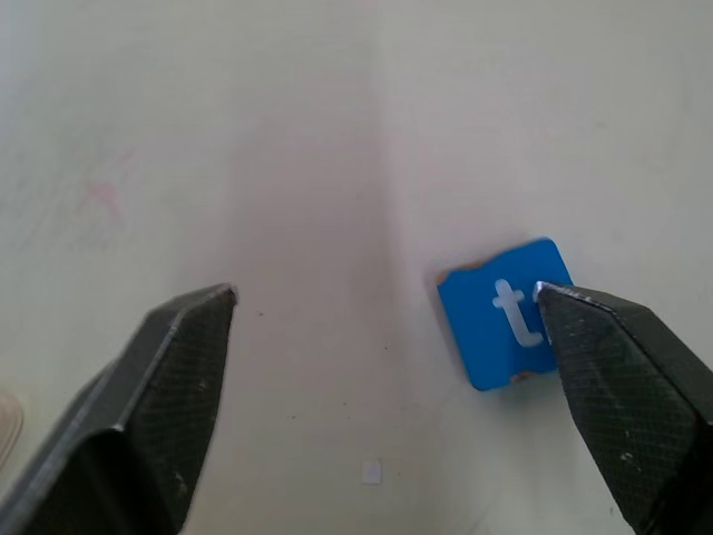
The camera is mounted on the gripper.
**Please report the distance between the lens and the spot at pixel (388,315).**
~120 mm

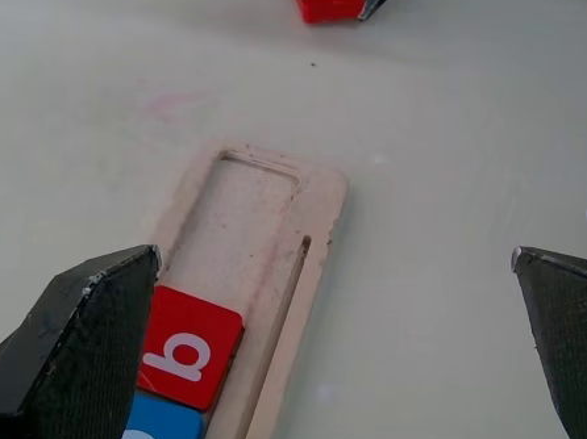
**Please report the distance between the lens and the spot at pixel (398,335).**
~169 mm

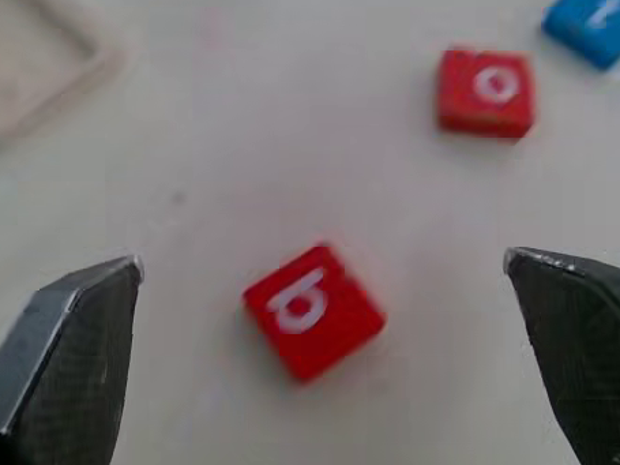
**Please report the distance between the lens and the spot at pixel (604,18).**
~203 mm

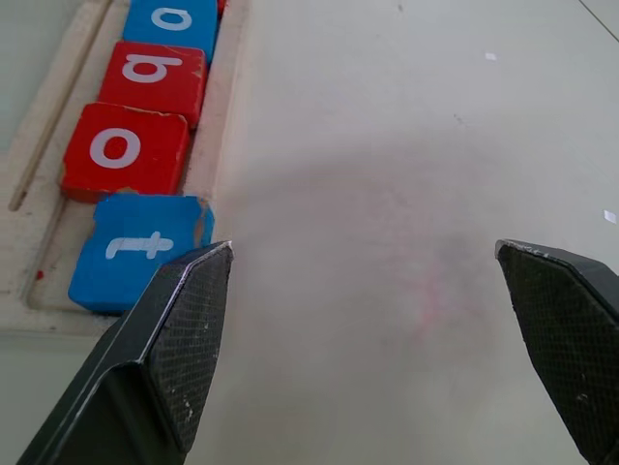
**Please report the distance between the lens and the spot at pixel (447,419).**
~104 mm

